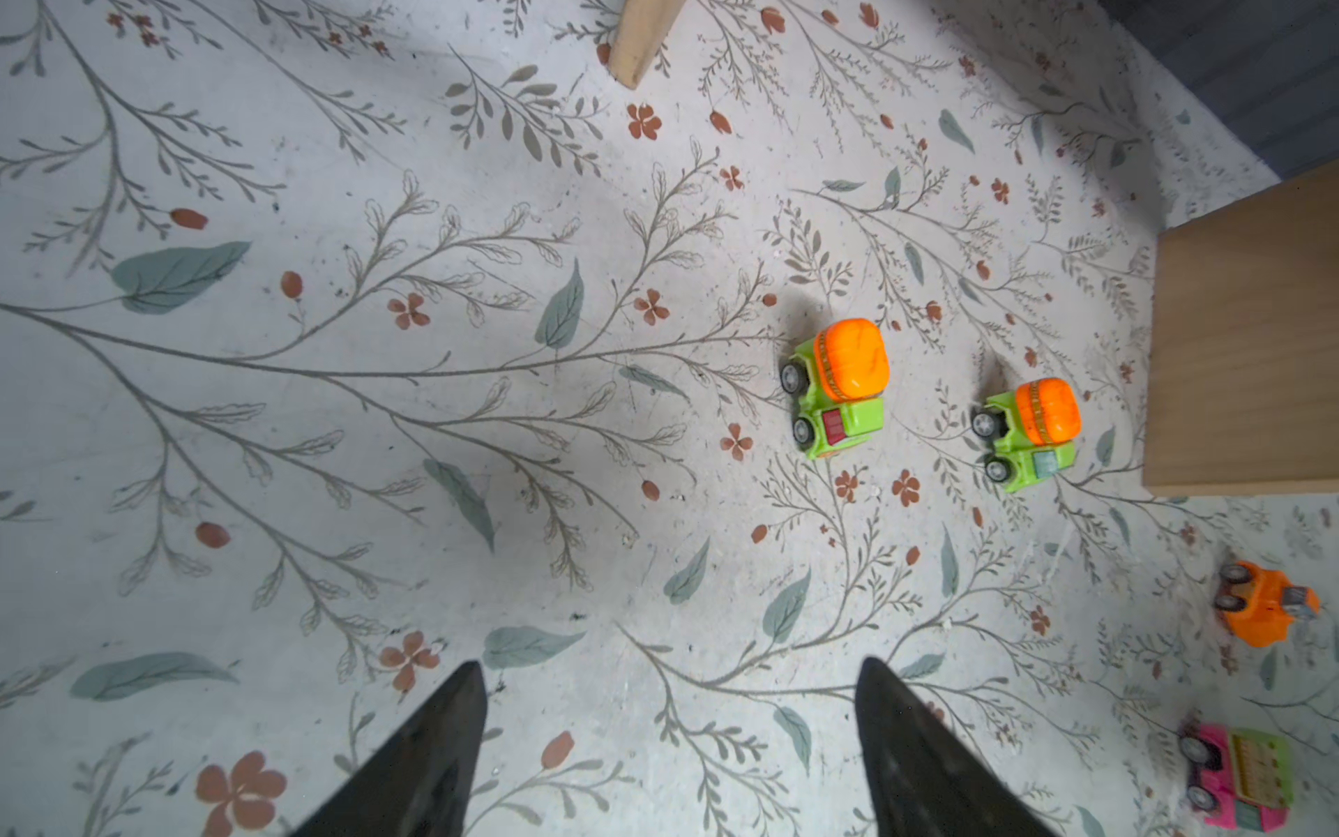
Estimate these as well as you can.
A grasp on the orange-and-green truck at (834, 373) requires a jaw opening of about 3.7 cm.
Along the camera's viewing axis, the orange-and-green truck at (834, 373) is 18.2 cm out.
